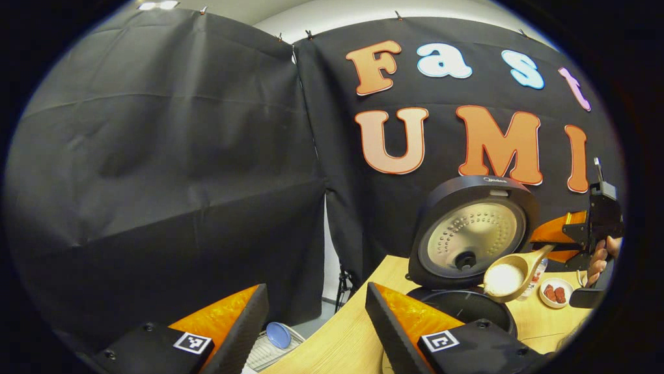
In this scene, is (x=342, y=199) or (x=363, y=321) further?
(x=342, y=199)

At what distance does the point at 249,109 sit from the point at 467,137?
2.775 ft

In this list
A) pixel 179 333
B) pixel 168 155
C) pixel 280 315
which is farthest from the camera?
pixel 280 315

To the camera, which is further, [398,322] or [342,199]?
[342,199]

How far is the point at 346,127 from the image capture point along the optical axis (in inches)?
41.76

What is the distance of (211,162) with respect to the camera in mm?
551

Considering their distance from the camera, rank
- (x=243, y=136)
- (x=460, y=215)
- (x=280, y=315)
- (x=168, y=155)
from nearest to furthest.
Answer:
(x=460, y=215) → (x=168, y=155) → (x=243, y=136) → (x=280, y=315)

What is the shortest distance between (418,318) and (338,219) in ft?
3.572

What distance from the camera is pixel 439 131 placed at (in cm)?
73.4

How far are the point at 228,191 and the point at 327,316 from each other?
132.3 centimetres

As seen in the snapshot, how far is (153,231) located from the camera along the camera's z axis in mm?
359

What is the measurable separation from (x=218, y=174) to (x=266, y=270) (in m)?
0.497

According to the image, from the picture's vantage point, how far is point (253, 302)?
0.105 metres

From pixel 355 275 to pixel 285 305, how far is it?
490 millimetres

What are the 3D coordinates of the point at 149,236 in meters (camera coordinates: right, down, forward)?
(-0.441, 0.126, 0.347)

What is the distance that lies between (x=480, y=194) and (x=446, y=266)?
0.190 metres

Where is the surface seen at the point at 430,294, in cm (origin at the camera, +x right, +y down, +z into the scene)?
(21.1, 24.1, 34.0)

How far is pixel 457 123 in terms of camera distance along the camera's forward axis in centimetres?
67.6

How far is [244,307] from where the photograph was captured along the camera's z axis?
96 mm

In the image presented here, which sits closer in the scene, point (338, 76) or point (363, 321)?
point (363, 321)

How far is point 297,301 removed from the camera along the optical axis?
110.4 cm

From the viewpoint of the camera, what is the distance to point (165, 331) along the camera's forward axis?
0.047 metres

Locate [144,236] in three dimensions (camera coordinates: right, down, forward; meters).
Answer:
(-0.448, 0.124, 0.336)
